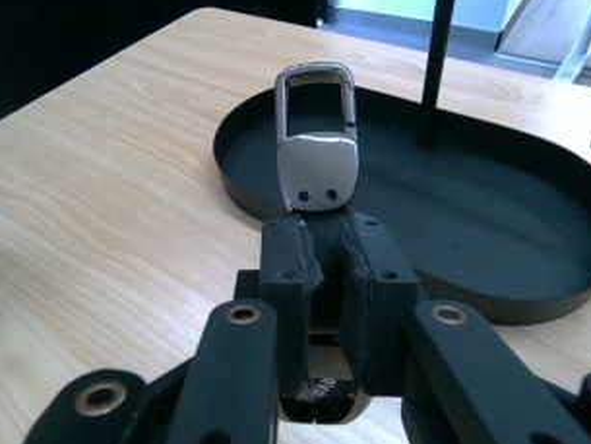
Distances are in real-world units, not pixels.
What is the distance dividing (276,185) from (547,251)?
0.198 metres

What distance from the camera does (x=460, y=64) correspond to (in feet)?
1.484

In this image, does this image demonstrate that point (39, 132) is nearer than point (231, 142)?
No

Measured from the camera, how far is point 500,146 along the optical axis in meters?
0.331

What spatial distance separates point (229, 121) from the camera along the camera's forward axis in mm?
366

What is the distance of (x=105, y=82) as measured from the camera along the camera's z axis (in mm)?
483

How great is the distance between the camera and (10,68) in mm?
1026

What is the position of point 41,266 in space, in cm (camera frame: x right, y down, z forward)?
(-18.8, 3.3, 30.5)

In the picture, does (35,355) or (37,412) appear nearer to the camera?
(37,412)

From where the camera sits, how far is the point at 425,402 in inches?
2.74

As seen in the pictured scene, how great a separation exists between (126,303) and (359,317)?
237 millimetres

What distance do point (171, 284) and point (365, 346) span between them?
0.231 meters

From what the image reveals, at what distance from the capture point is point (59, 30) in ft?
3.537

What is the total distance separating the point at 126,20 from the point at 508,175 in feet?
4.088

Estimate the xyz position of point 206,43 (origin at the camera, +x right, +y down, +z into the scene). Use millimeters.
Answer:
(-113, -225, 528)

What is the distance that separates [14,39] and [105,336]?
106.9 cm

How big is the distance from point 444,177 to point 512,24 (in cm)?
185.7

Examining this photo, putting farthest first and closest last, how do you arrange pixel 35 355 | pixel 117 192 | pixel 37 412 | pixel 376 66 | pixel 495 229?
pixel 376 66, pixel 117 192, pixel 495 229, pixel 35 355, pixel 37 412

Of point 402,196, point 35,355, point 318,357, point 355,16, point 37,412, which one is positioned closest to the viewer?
point 318,357

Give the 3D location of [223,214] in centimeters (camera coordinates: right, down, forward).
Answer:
(-5.6, -0.6, 32.6)

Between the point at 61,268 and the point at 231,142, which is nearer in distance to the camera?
the point at 61,268

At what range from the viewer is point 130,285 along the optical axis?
288 millimetres

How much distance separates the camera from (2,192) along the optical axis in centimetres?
36.5
